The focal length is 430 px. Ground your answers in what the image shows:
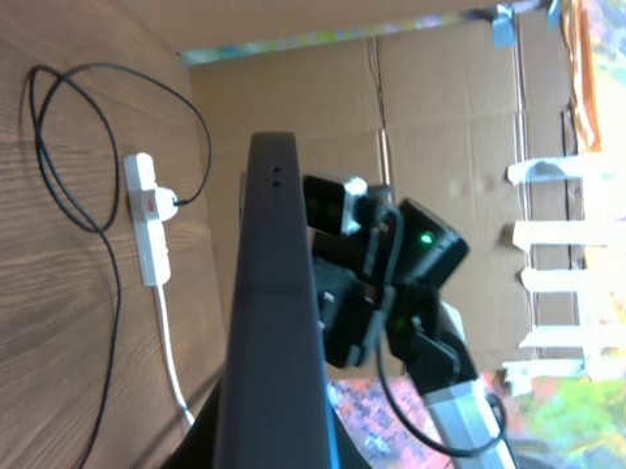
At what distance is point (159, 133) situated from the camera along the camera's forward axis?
77.8 cm

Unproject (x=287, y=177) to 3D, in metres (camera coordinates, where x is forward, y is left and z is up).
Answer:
(0.105, 0.007, 0.014)

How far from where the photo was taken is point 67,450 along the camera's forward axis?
426 millimetres

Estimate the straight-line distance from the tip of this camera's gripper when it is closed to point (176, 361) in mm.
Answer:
712

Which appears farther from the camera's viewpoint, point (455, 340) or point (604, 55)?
point (604, 55)

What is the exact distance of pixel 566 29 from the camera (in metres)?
0.966

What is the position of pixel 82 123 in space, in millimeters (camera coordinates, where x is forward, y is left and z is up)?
(523, 298, 145)

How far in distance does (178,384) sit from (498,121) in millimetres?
876

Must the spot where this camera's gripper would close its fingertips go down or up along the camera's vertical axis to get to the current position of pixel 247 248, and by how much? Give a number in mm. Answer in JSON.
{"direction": "up", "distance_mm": 31}

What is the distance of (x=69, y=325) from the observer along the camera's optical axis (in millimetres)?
453

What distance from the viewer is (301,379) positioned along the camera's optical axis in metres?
0.066

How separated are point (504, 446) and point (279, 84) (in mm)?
853

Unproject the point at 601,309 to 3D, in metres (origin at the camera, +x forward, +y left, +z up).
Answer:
(1.039, -0.668, -0.175)

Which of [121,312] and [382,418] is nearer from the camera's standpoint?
[121,312]

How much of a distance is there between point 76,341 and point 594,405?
115.4cm

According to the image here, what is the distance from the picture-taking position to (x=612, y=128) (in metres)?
0.988

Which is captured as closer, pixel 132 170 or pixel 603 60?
pixel 132 170

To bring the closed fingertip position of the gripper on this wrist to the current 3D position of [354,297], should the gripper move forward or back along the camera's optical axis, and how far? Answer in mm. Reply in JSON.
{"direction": "forward", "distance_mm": 213}

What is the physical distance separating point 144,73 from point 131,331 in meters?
0.457

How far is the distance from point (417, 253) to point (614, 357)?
0.965 metres

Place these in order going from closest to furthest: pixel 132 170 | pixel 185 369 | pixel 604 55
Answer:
1. pixel 132 170
2. pixel 185 369
3. pixel 604 55

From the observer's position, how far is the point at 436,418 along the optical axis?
0.423m

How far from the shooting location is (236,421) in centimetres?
6.0

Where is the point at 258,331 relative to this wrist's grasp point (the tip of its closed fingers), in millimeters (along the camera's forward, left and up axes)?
(-23, 0, 17)

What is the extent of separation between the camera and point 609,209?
1010 millimetres

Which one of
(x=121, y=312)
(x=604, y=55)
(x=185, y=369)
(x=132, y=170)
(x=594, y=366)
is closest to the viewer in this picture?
(x=121, y=312)

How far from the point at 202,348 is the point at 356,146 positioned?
1.896 feet
